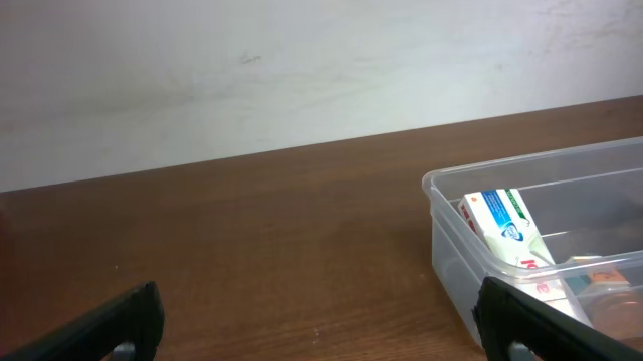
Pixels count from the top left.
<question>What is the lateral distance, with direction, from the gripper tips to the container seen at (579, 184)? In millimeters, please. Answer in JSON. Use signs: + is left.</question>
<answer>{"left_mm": -253}</answer>
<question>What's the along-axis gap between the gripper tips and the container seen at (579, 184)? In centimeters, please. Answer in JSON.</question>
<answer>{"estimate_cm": 21.4}</answer>
